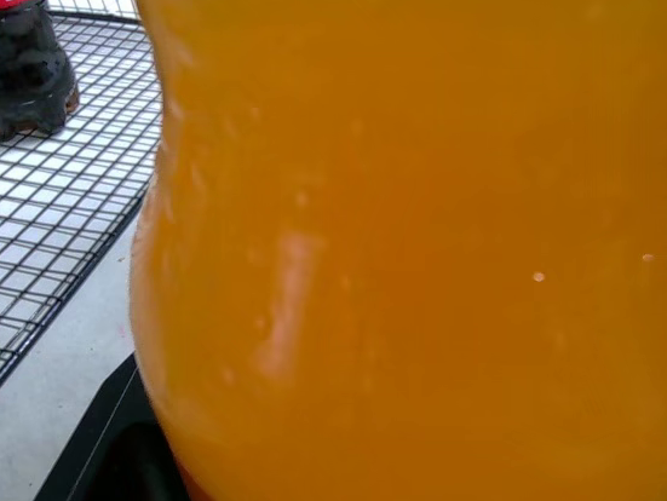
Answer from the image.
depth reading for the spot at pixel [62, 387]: 6.4 inches
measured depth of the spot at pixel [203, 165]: 2.4 inches
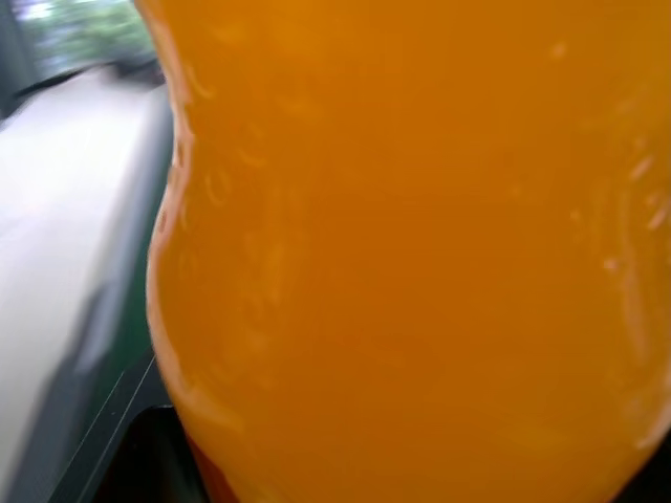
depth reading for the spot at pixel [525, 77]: 2.9 inches
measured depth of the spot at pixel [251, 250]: 2.5 inches
